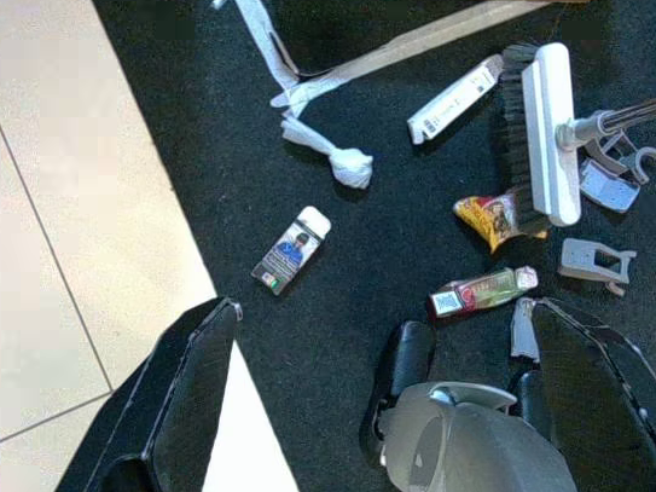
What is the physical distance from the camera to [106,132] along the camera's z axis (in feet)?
2.28

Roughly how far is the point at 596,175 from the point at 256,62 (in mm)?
515

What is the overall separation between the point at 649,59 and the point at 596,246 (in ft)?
1.01

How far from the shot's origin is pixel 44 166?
0.70 m

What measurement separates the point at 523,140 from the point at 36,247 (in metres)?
0.68

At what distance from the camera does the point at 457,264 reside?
0.69 m

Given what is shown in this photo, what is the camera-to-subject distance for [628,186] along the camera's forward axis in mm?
683

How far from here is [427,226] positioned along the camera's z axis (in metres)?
0.69

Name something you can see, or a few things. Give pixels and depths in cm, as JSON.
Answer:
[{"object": "wrapper", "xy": [489, 220], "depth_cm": 64.9}, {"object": "small bottle", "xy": [292, 248], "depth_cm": 66.2}]

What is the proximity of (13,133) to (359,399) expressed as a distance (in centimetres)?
60.7

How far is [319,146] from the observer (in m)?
0.67

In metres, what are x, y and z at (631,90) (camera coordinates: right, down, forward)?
(0.457, -0.235, 0.707)

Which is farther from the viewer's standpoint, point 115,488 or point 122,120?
point 122,120

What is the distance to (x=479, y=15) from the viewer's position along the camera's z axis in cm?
69.7

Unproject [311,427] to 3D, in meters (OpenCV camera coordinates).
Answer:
(-0.023, 0.250, 0.674)

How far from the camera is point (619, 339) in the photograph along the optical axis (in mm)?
82

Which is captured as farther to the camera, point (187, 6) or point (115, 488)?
point (187, 6)
